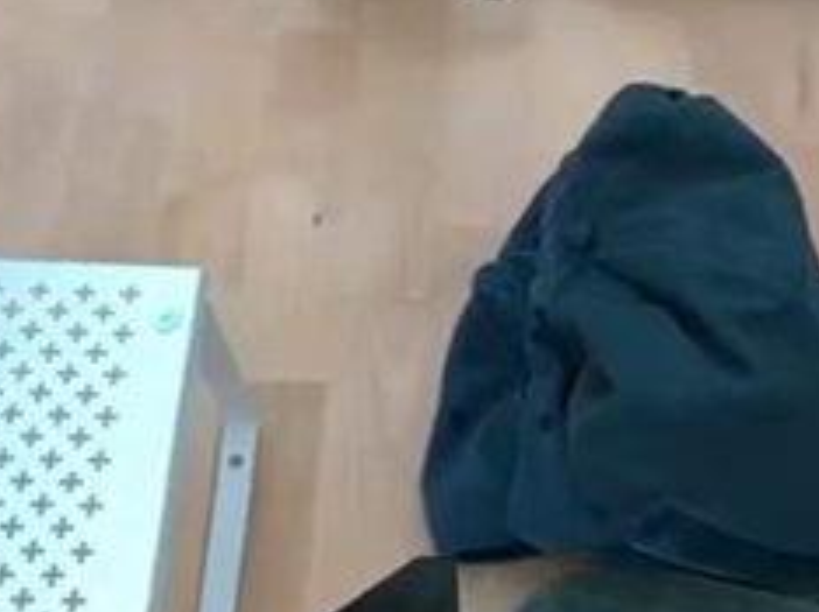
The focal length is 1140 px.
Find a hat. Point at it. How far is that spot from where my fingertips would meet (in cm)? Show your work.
Where the fingertips would meet: pixel (677, 594), depth ≈ 11.0 cm
Hat: pixel (691, 424), depth ≈ 43.2 cm
Ahead = object depth - fingertip depth = 43.2 - 11.0 = 32.2 cm
Right of the fingertips ≈ 3.5 cm
Down from the fingertips ≈ -0.8 cm
Straight-line distance = sqrt(ahead^2 + right^2 + down^2) = sqrt(32.2^2 + 3.5^2 + (-0.8)^2) = 32.4 cm
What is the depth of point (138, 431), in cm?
38.7
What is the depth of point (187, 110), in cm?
60.7
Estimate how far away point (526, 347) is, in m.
0.523
